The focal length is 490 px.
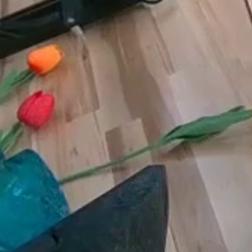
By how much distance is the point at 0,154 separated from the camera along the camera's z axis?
453 mm

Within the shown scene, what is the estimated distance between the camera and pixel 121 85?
63.2cm

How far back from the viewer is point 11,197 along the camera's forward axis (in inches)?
17.62

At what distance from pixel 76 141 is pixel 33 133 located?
6.4 cm

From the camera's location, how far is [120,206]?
8.8 centimetres

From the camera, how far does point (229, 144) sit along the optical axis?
503 mm

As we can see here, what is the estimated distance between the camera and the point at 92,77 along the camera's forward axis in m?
0.662

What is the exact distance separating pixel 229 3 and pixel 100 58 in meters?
0.190

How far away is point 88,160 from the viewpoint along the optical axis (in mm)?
574

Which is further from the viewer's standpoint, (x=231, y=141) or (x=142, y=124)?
(x=142, y=124)

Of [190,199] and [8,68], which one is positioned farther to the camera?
[8,68]

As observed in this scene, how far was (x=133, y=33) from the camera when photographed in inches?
27.19

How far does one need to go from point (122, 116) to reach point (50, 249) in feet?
1.713

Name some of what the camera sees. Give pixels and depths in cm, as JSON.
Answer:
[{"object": "orange tulip", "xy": [44, 59], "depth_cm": 69.3}, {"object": "red tulip", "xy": [33, 110], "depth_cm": 62.6}, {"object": "blue vase", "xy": [15, 198], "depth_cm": 44.9}]

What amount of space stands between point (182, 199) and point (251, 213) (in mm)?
73

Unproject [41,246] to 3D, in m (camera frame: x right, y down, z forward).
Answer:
(-0.011, 0.017, 0.075)

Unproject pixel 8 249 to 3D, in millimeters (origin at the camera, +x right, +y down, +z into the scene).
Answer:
(-95, 105, 461)

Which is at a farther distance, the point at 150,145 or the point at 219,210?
the point at 150,145
